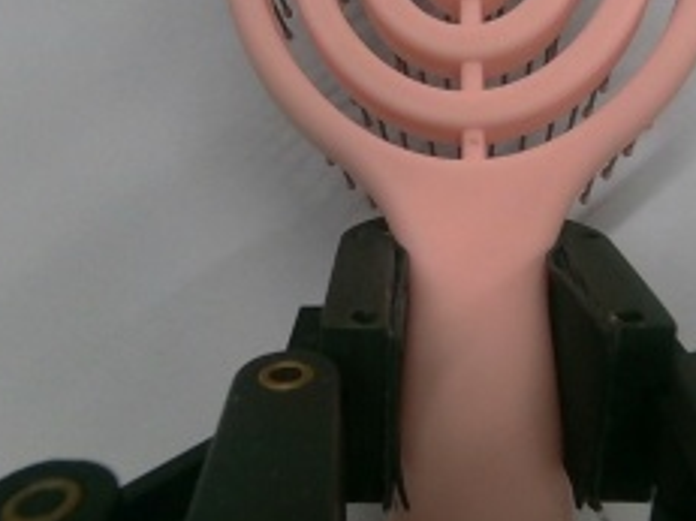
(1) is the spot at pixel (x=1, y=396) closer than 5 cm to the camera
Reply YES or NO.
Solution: NO
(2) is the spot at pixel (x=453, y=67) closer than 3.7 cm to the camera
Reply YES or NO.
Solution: NO
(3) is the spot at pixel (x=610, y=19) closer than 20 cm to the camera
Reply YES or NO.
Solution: YES
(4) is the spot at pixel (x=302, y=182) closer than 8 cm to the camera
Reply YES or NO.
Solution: NO
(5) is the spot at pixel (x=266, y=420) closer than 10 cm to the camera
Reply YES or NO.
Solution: YES
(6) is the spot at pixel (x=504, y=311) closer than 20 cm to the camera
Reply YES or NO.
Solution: YES
